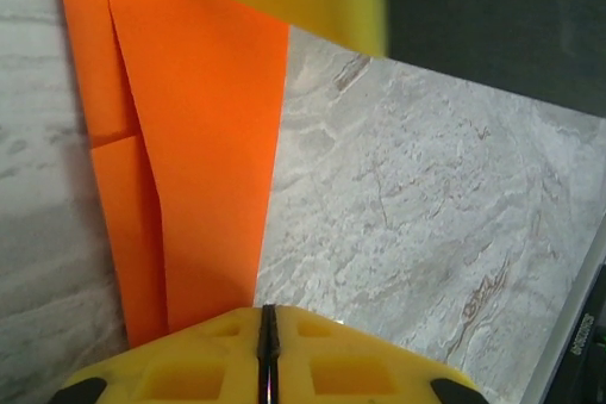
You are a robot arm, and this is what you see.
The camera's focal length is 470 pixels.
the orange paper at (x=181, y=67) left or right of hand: left
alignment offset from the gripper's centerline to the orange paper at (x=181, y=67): left 1.5 centimetres, then up 5.1 centimetres
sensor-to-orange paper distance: 7.9 centimetres
